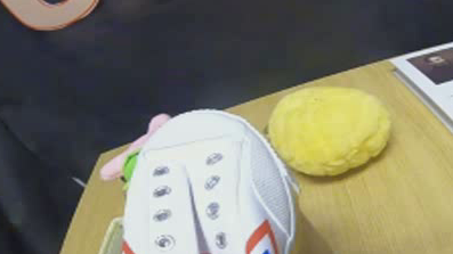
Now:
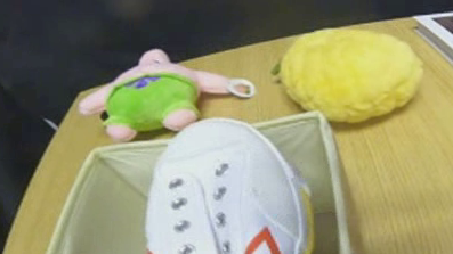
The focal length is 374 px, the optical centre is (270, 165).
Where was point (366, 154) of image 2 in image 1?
[347, 202]
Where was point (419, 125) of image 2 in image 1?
[393, 172]
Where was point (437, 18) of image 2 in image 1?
[411, 59]
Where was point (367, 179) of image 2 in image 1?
[348, 226]
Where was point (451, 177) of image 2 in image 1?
[421, 217]
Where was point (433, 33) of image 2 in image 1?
[406, 76]
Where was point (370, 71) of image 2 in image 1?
[338, 130]
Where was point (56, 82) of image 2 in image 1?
[76, 144]
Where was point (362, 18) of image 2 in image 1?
[345, 66]
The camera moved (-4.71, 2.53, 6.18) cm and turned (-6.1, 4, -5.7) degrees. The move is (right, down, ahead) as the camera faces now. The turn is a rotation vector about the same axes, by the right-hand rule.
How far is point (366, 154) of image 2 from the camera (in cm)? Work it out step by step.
Same point in image 1: (347, 202)
Lens distortion: too large to triangulate
Depth by eye ≈ 40.0 cm
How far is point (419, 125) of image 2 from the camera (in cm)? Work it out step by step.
Same point in image 1: (393, 172)
Lens distortion: too large to triangulate
Depth by eye ≈ 40.8 cm
